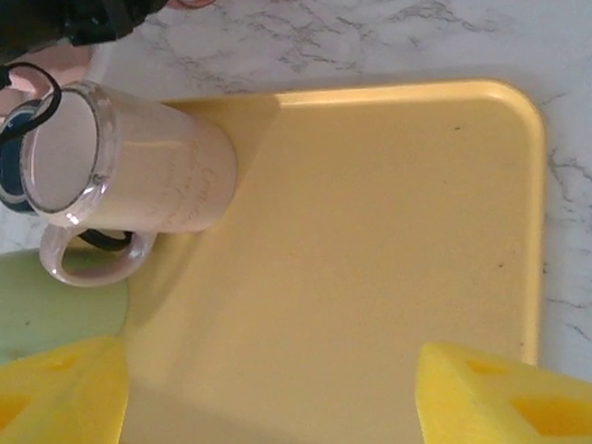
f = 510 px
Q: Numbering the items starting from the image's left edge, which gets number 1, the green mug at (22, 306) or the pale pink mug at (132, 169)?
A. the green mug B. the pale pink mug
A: A.
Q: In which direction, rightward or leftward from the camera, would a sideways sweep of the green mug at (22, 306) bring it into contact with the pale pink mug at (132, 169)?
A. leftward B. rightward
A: B.
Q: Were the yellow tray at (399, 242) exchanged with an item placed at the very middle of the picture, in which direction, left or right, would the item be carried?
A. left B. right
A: B.
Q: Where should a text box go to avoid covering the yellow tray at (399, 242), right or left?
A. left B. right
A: A.
